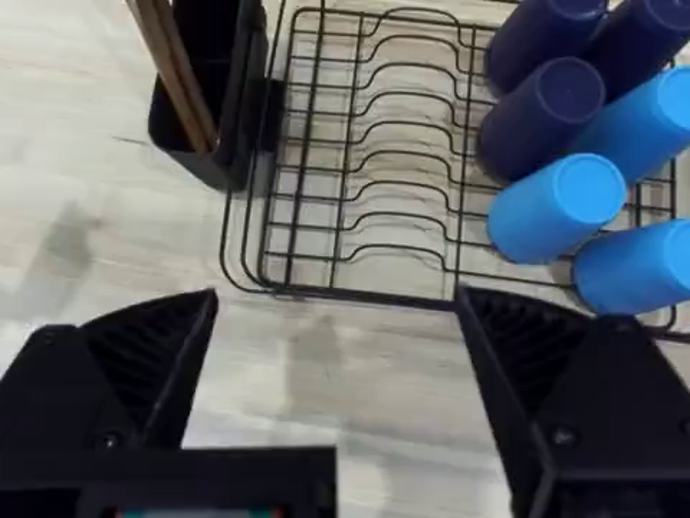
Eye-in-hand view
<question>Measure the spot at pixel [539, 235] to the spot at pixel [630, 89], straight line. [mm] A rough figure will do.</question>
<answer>162</answer>
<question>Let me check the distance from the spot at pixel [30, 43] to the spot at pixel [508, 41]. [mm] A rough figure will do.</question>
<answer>453</answer>
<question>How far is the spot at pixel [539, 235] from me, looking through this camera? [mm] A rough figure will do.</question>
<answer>412</answer>
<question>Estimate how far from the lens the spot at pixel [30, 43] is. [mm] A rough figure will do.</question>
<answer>504</answer>
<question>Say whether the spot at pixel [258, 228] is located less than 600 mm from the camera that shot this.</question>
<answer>yes</answer>
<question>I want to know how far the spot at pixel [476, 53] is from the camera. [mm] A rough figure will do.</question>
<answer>523</answer>
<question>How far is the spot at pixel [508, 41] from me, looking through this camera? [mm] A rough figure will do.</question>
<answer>453</answer>
